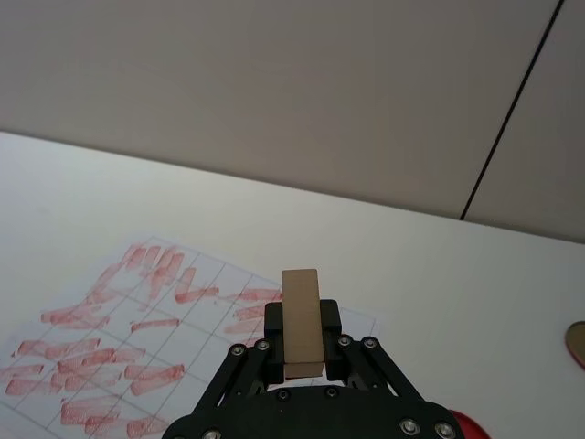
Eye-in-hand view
How far back from the lens is the stamp @ 301,320? [cm] Just the number.
Answer:
15.5
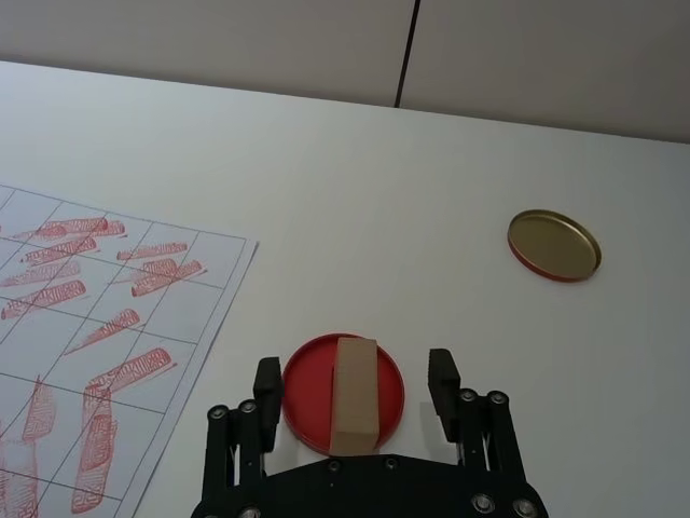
How far back from the lens is the stamp @ 355,405? [cm] Just the number.
Answer:
18.2
